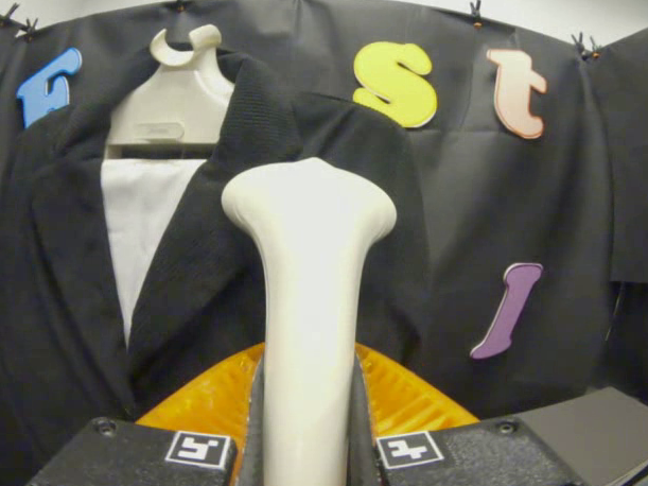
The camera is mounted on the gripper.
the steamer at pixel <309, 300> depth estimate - 12.4 centimetres
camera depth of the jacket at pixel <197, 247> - 20.4 centimetres
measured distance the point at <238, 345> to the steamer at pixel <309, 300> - 11.4 centimetres
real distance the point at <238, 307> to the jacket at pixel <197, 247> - 5.0 centimetres
